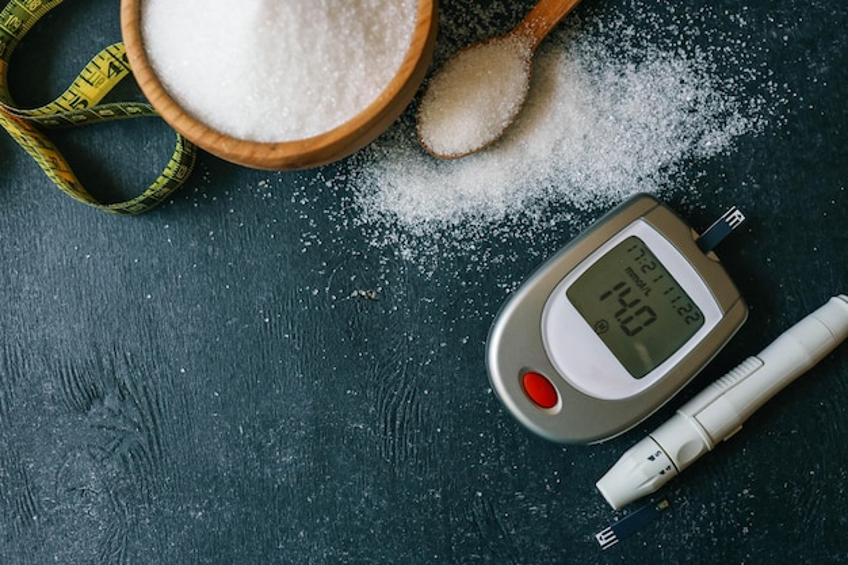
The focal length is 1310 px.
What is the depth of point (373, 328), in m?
0.491
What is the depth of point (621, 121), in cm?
48.6
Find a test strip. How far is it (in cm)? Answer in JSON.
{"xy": [630, 523], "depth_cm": 48.2}
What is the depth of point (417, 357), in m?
0.490
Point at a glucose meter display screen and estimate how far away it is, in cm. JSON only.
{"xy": [636, 306], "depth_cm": 47.0}
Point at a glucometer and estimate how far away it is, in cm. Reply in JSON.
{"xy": [614, 324], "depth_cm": 47.0}
